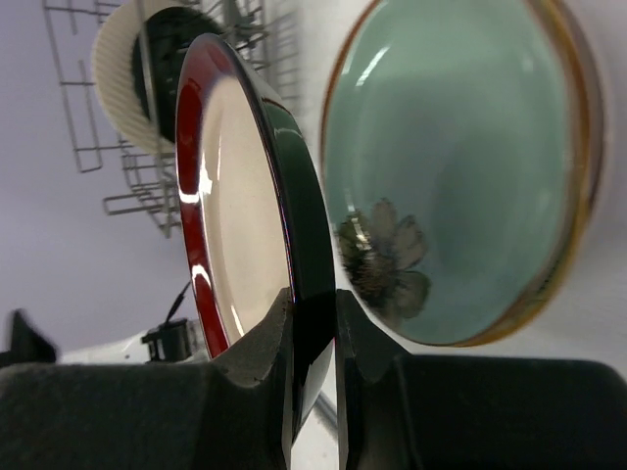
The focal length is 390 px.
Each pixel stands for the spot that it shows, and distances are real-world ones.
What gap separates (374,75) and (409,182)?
83mm

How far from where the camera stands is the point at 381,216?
27.1 cm

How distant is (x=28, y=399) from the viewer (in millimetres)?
33

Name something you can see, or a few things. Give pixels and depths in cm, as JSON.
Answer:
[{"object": "pale green plate", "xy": [460, 147], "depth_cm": 21.4}]

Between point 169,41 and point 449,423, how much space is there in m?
0.447

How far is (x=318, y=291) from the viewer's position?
0.124 metres

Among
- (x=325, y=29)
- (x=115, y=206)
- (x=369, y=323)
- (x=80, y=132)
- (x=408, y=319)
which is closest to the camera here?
(x=369, y=323)

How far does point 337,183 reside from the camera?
0.306 meters

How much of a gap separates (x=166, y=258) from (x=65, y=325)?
0.909 feet

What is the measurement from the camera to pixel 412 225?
0.245 metres

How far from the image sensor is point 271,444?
64 millimetres

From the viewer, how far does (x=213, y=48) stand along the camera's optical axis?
0.169 metres

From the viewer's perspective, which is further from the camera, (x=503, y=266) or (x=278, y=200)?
(x=503, y=266)

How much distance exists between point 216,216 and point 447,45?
186 millimetres

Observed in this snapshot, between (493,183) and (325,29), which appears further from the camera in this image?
(325,29)

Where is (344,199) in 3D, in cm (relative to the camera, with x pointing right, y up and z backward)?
(2.0, 3.0, -30.4)

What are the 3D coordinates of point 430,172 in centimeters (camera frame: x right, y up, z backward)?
(6.8, 4.0, -23.5)

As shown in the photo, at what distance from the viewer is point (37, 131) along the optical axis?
31.07 inches
